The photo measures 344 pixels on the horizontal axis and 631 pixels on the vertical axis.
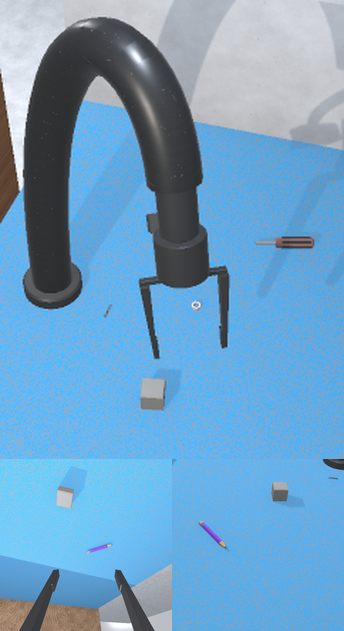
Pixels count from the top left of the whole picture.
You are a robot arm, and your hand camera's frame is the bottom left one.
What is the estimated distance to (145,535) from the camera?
32.6 centimetres

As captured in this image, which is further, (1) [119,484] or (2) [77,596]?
(2) [77,596]

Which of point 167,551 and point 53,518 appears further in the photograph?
point 167,551

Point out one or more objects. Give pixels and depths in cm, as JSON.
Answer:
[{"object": "cube", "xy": [64, 497], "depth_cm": 20.9}, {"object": "pencil", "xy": [98, 548], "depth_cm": 34.5}]

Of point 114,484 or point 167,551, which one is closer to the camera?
point 114,484

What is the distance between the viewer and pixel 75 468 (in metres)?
0.204

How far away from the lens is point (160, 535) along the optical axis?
327mm

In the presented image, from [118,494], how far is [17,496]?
0.227 m

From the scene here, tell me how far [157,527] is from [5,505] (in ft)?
1.330

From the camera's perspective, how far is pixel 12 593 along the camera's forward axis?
566 millimetres

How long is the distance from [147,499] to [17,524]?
338mm

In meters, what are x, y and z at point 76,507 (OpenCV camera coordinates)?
(-0.024, -0.092, 0.256)

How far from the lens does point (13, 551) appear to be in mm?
351

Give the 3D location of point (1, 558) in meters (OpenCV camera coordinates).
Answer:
(-0.298, 0.047, 0.370)

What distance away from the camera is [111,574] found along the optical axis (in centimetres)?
47.1

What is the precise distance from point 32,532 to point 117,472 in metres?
0.259

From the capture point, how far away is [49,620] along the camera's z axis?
2.064 feet

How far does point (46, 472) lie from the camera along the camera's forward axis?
8.11 inches
